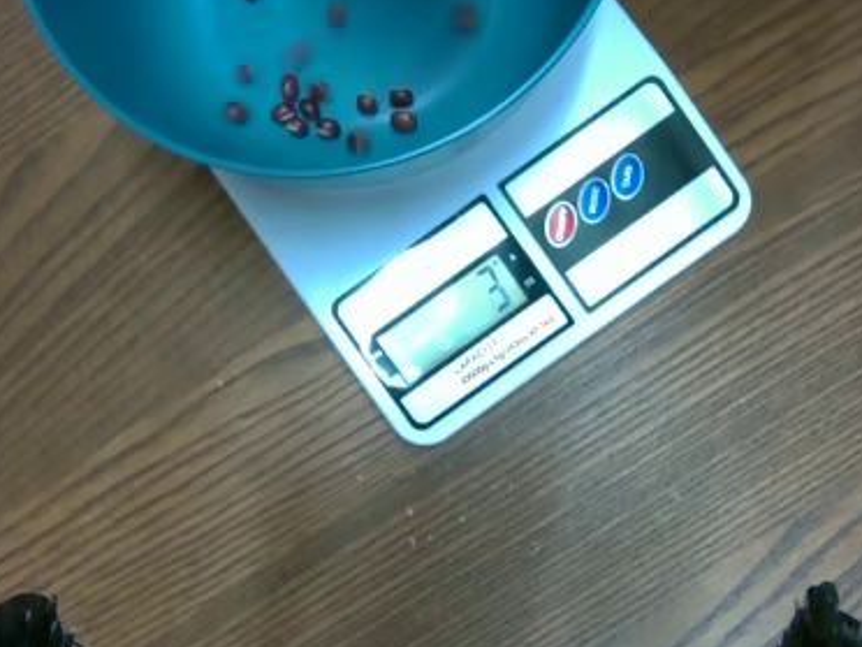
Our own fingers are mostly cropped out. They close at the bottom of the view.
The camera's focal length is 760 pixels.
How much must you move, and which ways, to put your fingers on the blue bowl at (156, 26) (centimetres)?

left by 9.1 centimetres, up by 6.6 centimetres and forward by 19.9 centimetres

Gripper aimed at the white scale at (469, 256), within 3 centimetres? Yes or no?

yes

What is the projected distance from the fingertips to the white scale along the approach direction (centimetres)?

approximately 18.5 centimetres

